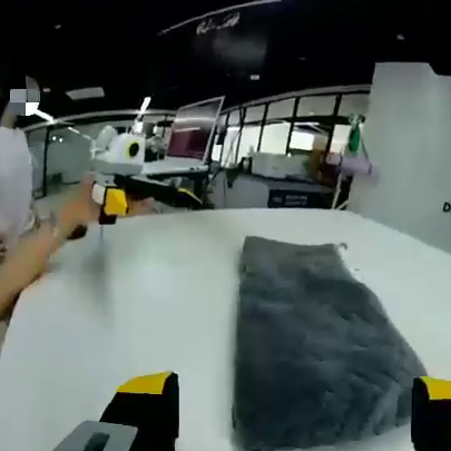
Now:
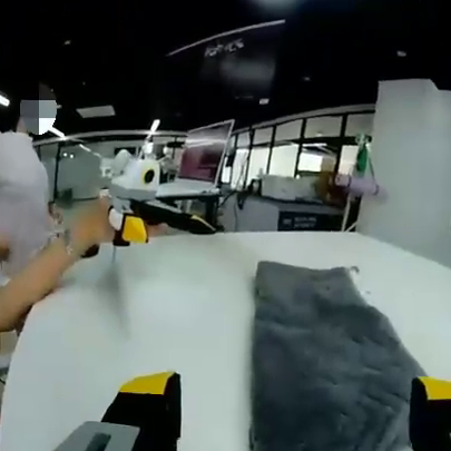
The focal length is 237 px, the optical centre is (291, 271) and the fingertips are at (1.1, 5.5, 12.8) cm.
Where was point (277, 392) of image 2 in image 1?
[262, 369]
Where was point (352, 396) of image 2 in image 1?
[338, 374]
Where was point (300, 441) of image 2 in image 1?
[284, 420]
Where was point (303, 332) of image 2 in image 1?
[290, 307]
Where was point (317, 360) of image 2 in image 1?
[304, 336]
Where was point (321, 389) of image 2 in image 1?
[307, 366]
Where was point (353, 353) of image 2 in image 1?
[341, 330]
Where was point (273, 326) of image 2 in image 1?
[259, 302]
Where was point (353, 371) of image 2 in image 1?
[340, 348]
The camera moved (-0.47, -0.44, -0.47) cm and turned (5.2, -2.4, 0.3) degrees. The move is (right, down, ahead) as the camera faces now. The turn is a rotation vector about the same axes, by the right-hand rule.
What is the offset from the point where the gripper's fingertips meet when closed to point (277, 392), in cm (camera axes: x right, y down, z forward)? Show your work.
In image 1: (262, 369)
Lens distortion: too large to triangulate
Depth ~ 17.2 cm
Right of the camera ~ -1.1 cm
Down from the camera ~ 9.7 cm
Offset = (right, down, depth) - fingertips = (-1.1, 9.7, 17.2) - (1.1, 5.5, 12.8) = (-2.2, 4.2, 4.4) cm
Would closing now pinch that exact spot? no
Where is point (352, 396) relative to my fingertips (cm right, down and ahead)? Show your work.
In image 1: (338, 374)
Lens distortion: too large to triangulate
Depth ~ 17.4 cm
Right of the camera ~ 5.1 cm
Down from the camera ~ 10.5 cm
Offset = (right, down, depth) - fingertips = (5.1, 10.5, 17.4) - (1.1, 5.5, 12.8) = (4.0, 5.0, 4.6) cm
Would closing now pinch that exact spot? no
